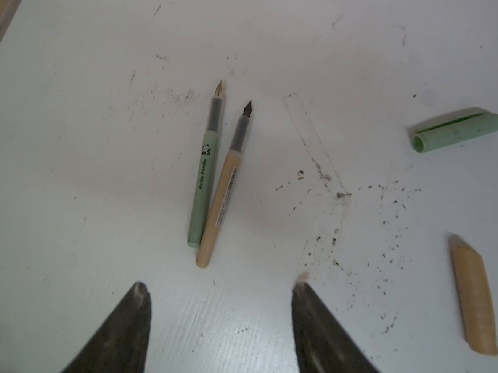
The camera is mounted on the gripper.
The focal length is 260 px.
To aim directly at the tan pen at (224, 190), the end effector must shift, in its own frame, down.
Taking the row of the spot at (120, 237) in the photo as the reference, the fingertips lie below it.
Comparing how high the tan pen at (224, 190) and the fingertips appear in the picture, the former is higher.
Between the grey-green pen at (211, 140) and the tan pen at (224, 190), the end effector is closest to the tan pen.
